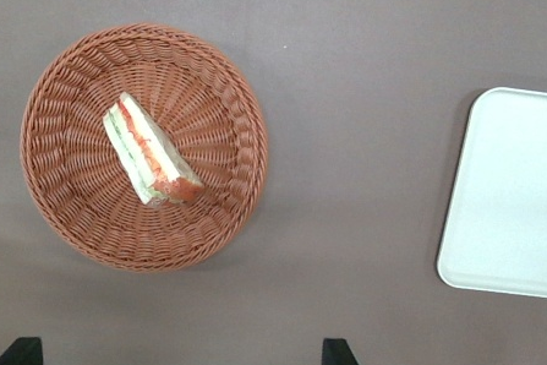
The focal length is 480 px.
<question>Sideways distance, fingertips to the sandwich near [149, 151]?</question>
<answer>I'd say 6.4 cm left.</answer>
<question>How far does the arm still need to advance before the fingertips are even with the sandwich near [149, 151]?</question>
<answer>Approximately 35.9 cm.</answer>
